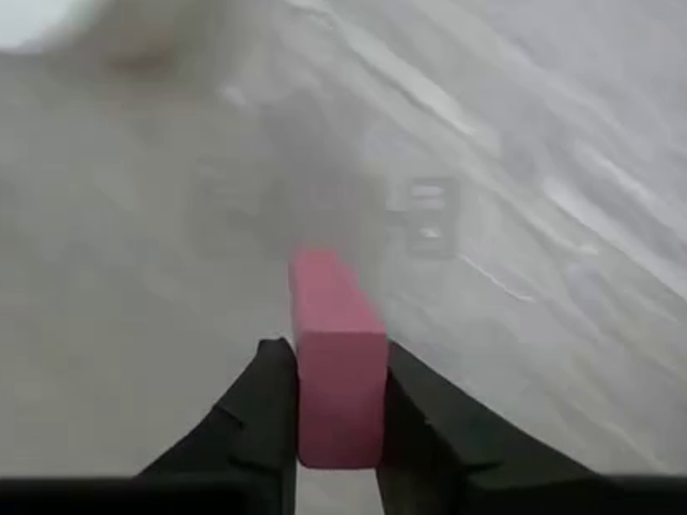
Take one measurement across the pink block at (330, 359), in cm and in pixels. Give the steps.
Actual span ≈ 1.4 cm
Edges: (299, 361), (386, 356)
Apparent span = √((386 - 299)² + (361 - 356)²) = 87 px
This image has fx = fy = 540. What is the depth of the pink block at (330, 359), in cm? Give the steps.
Distance = focal length × actual span / apparent span = 540 × 1.4 / 87 = 8.7 cm
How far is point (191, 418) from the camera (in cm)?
23.0
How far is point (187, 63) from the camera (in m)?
0.198
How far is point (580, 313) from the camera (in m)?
0.207
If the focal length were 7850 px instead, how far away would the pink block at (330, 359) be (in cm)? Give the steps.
Distance = focal length × actual span / apparent span = 7850 × 1.4 / 87 = 126.3 cm
